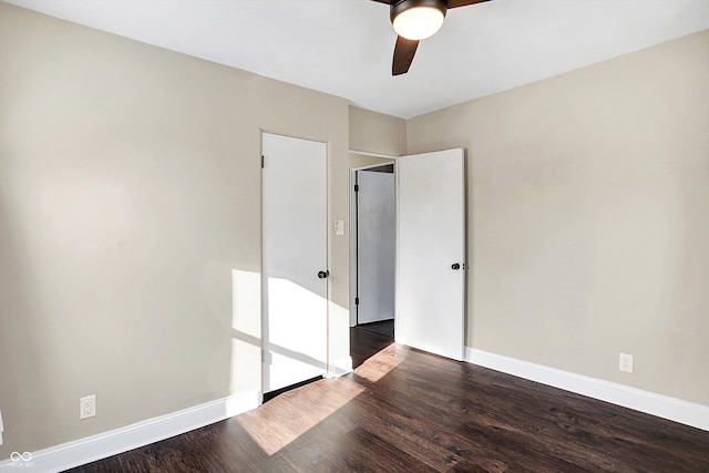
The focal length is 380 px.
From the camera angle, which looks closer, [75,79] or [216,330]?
[75,79]

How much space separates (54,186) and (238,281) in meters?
1.21

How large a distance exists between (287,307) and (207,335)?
0.66 m

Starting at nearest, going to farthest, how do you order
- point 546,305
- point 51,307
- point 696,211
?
1. point 51,307
2. point 696,211
3. point 546,305

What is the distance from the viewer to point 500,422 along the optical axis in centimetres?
257

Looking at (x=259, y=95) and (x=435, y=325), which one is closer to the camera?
(x=259, y=95)

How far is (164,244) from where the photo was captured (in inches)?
96.3

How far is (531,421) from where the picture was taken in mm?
2578

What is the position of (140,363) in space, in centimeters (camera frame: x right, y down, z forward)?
(-133, 79, 236)

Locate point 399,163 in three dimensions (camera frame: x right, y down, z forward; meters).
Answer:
(0.49, -0.80, 4.17)

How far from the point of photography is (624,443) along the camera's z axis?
2305 millimetres

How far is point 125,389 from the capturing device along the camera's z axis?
2.30 m

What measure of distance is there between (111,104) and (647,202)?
3549 mm

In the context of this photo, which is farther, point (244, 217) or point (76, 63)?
point (244, 217)

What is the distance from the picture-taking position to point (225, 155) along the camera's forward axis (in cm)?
271

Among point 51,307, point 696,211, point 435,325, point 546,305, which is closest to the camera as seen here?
point 51,307

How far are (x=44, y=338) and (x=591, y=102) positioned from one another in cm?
390

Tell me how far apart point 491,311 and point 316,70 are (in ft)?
8.53

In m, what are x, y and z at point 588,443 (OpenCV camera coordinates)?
(1.42, 1.26, 2.31)

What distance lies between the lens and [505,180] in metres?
3.43

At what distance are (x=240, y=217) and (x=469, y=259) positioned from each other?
221 centimetres

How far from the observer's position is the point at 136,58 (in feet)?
7.70

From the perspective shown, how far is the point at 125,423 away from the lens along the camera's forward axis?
230 cm
